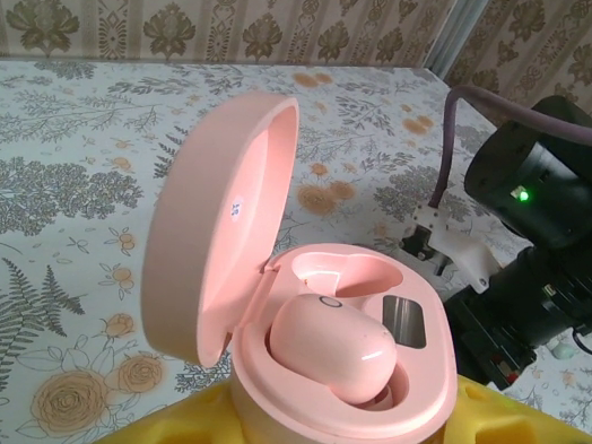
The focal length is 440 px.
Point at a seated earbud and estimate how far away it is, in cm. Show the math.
Pixel: (323, 339)
Edge pixels: (277, 314), (389, 376)
Apparent span = √((389 - 277)² + (376 - 314)²) = 128 px
Real span ≈ 2.0 cm
Depth = focal length · real span / apparent span = 440 · 2.0 / 128 = 6.9 cm
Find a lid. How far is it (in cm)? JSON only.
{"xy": [218, 209], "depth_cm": 5.9}
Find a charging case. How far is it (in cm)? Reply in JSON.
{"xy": [188, 322], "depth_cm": 6.4}
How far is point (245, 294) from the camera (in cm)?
9.0
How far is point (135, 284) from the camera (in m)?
0.334
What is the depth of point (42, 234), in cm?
33.3
